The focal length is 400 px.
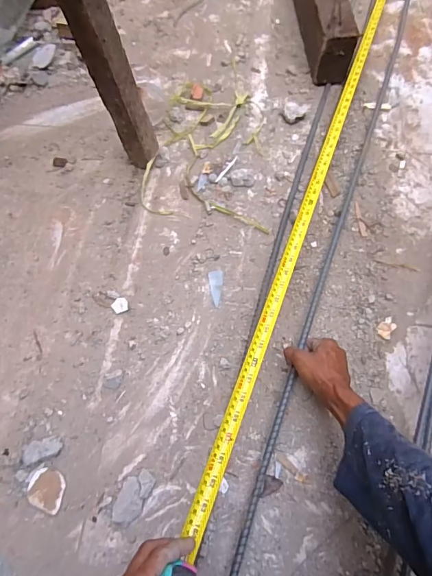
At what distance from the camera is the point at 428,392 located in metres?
0.57

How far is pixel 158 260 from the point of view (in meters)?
0.75

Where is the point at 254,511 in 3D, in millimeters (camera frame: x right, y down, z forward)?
(52, 306, 546)

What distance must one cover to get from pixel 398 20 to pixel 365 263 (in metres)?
0.78

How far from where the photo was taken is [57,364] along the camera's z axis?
0.66m

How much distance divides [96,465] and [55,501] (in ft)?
0.23

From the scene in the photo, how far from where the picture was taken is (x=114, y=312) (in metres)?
0.70

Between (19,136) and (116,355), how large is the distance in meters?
0.58

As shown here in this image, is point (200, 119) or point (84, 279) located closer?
point (84, 279)

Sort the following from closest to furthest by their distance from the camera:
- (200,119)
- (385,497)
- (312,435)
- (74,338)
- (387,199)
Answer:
1. (385,497)
2. (312,435)
3. (74,338)
4. (387,199)
5. (200,119)

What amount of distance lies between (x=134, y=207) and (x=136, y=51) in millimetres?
475

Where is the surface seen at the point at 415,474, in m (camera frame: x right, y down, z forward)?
(0.202, 0.188, 0.404)

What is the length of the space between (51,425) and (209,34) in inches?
40.42

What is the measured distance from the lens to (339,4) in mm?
859

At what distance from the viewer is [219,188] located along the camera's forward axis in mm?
818

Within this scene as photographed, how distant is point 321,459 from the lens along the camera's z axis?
0.59 meters

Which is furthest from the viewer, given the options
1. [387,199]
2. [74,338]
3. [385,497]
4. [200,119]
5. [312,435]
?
[200,119]

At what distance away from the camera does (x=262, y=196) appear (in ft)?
2.67

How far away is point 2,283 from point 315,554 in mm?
665

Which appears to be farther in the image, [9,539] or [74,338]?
[74,338]

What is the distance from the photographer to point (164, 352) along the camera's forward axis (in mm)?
669

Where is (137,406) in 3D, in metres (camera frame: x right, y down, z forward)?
(-0.124, 0.186, 0.630)

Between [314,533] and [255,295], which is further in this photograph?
[255,295]
